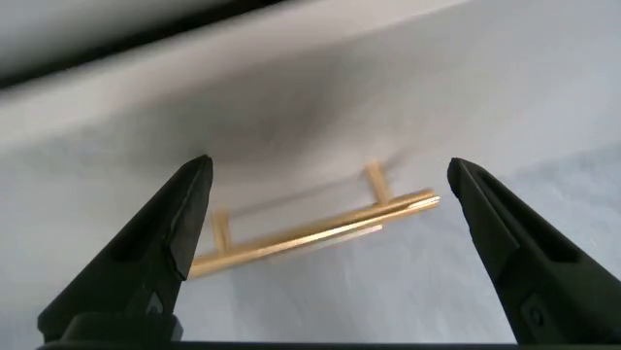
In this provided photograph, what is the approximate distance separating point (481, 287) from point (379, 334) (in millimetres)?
197

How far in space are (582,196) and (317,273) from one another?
0.51 m

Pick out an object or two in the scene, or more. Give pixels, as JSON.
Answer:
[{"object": "handle", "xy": [320, 233]}]

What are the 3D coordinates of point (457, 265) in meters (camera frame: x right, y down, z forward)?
(0.268, 0.166, 0.570)

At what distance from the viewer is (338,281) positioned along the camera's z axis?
0.60 meters

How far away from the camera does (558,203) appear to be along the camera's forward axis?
575mm

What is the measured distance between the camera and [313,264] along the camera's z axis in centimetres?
61.7

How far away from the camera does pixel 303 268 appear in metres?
0.62

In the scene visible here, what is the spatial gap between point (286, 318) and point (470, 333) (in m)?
0.32

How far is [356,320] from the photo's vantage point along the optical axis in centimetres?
57.2

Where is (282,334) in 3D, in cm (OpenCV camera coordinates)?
(-4.8, 30.0, 58.9)

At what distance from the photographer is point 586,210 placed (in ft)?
1.85

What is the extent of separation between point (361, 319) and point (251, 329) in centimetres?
20.9

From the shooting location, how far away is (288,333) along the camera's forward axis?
58.8 centimetres

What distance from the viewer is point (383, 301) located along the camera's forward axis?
0.57 meters
